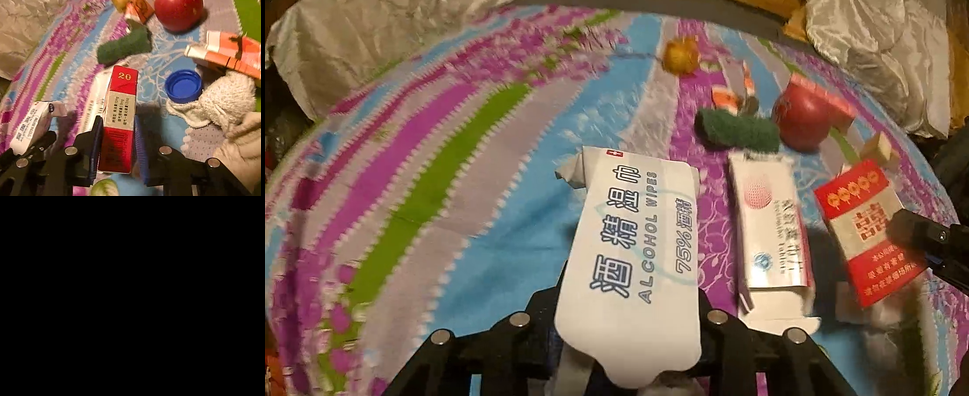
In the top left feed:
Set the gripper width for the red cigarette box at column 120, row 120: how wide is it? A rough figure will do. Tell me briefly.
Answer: It's about 2 centimeters across.
